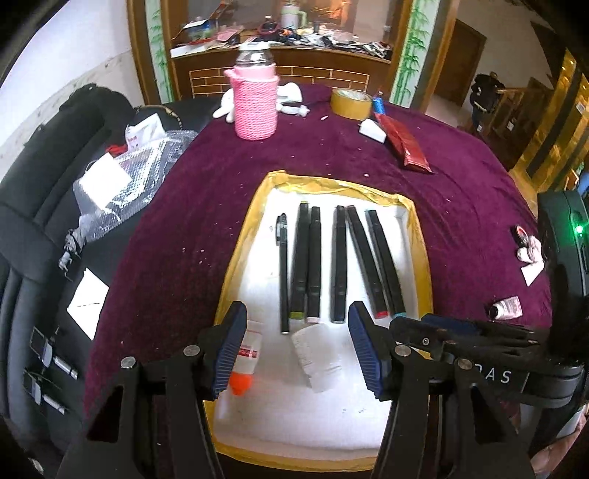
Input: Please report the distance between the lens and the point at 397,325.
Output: approx. 15 centimeters
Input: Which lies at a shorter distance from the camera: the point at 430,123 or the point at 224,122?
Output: the point at 224,122
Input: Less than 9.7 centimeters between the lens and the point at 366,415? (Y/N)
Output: N
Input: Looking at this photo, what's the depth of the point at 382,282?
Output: approx. 23 centimeters
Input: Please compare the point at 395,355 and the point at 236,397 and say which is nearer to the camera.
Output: the point at 395,355
